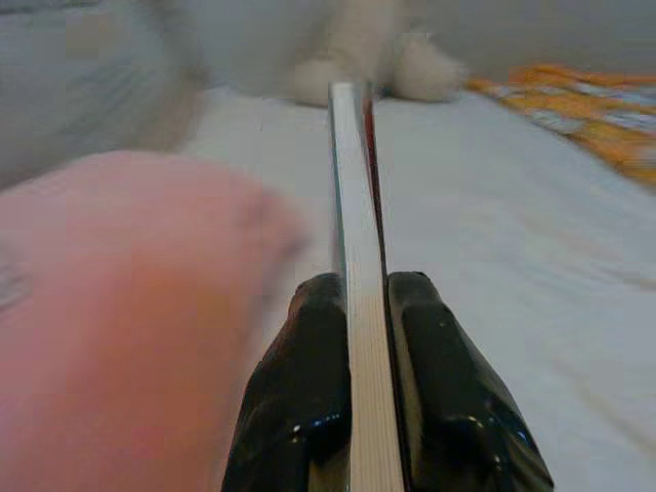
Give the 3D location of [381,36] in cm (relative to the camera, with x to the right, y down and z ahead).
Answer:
(12.1, -51.8, 101.1)

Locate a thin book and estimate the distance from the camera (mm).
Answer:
(352, 174), 121 mm

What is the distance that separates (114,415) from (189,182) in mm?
220

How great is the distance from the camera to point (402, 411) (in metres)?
0.068

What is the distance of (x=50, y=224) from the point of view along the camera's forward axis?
0.273 meters

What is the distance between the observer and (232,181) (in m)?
0.406

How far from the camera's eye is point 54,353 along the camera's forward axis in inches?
8.24

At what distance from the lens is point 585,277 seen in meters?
0.469

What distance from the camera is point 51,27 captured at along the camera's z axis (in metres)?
0.497

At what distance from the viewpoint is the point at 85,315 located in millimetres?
227

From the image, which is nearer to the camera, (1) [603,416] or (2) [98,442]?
(2) [98,442]

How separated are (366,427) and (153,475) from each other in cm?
18.0

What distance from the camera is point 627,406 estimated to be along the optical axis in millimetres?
329

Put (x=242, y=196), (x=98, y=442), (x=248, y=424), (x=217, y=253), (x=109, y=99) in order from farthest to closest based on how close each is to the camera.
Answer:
(x=109, y=99), (x=242, y=196), (x=217, y=253), (x=98, y=442), (x=248, y=424)

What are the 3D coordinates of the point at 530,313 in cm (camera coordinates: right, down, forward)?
(19.9, 6.6, 41.6)

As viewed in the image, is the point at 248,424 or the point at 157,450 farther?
the point at 157,450

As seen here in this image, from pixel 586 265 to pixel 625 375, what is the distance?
0.168 meters

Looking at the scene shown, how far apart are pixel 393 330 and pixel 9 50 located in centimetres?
52.7
